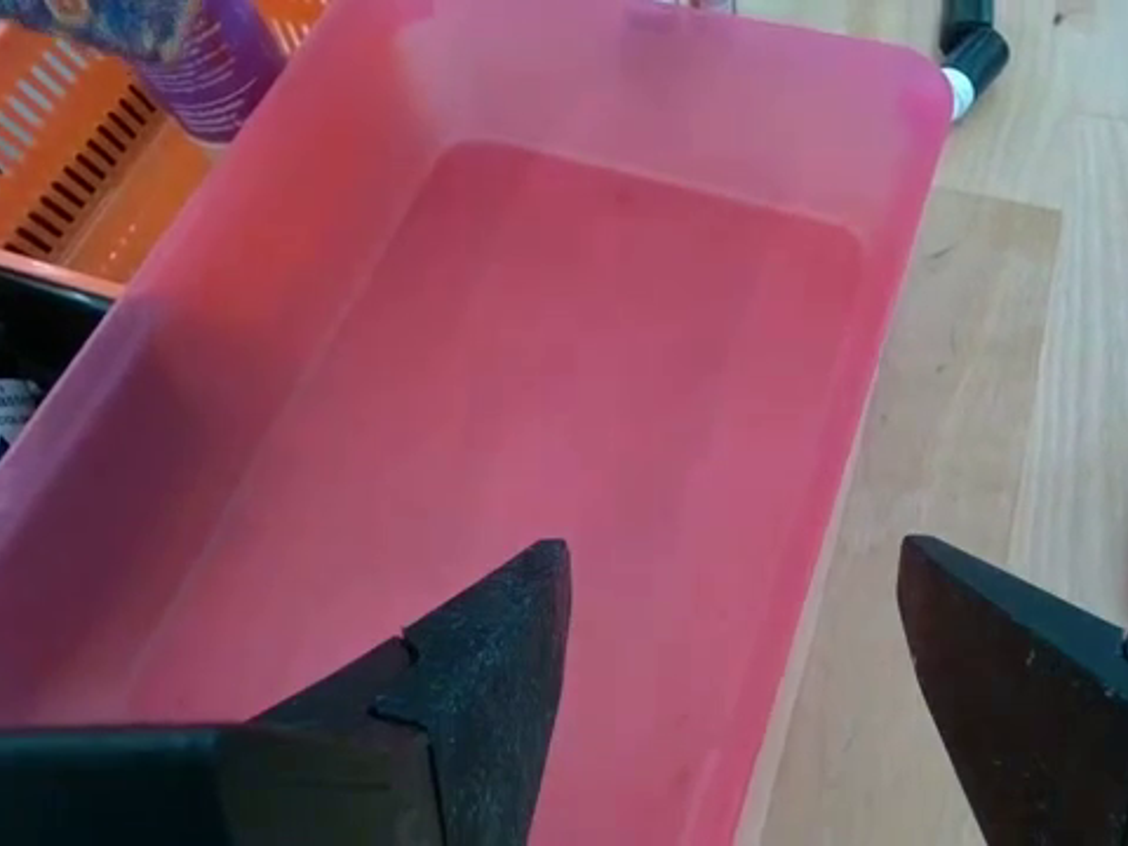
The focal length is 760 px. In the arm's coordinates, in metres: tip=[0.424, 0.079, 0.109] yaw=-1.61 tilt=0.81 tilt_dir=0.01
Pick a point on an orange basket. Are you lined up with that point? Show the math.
Orange basket: pixel (55, 172)
Spot straight below the gripper: (720, 679)
Error right in the picture ≈ -0.230 m
Error up in the picture ≈ 0.172 m
Picture right, in the arm's axes = (cos(yaw), sin(yaw)) = (cos(-1.61), sin(-1.61)) = (-0.039, -0.999)
Picture up, in the arm's axes = (-sin(yaw), cos(yaw)) = (0.999, -0.039)
Move = error right · picture right + error up · picture up = -0.230 · (-0.039, -0.999) + 0.172 · (0.999, -0.039) = (0.181, 0.223) m
New position = tip + move = (0.424, 0.079) + (0.181, 0.223) = (0.605, 0.302) m
Length of the move = √(0.181² + 0.223²) = 0.287 m
Lined up (within 0.02 m)? 0.287 ≥ 0.02, so no
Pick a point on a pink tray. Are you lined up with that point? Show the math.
Pink tray: pixel (494, 327)
Spot straight below the gripper: (720, 679)
Error right in the picture ≈ -0.072 m
Error up in the picture ≈ 0.114 m
Picture right, in the arm's axes = (cos(yaw), sin(yaw)) = (cos(-1.61), sin(-1.61)) = (-0.039, -0.999)
Picture up, in the arm's axes = (-sin(yaw), cos(yaw)) = (0.999, -0.039)
Move = error right · picture right + error up · picture up = -0.072 · (-0.039, -0.999) + 0.114 · (0.999, -0.039) = (0.117, 0.067) m
New position = tip + move = (0.424, 0.079) + (0.117, 0.067) = (0.541, 0.146) m
Length of the move = √(0.117² + 0.067²) = 0.135 m
Lined up (within 0.02 m)? 0.135 ≥ 0.02, so no
